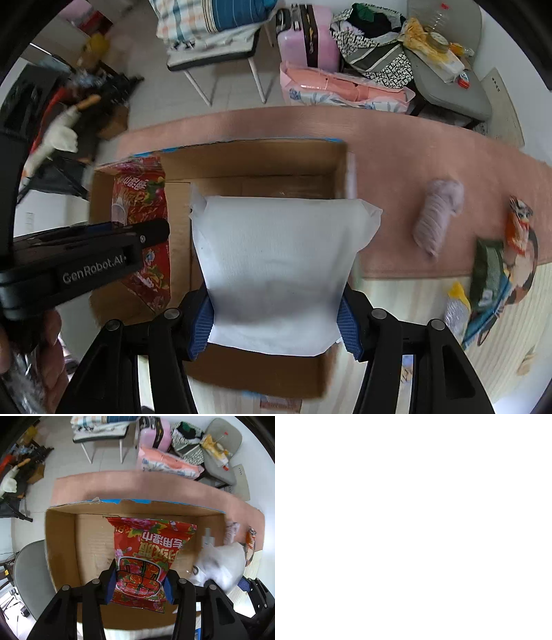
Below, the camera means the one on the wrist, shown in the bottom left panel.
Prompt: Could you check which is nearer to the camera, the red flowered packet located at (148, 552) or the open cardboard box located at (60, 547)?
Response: The red flowered packet

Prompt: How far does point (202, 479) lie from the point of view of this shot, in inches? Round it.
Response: 33 in

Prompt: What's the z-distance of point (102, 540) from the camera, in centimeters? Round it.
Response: 24 cm

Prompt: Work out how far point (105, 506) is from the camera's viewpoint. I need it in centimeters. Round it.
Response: 16 cm

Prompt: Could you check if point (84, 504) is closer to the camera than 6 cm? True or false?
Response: False

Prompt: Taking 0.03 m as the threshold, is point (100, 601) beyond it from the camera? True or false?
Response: True

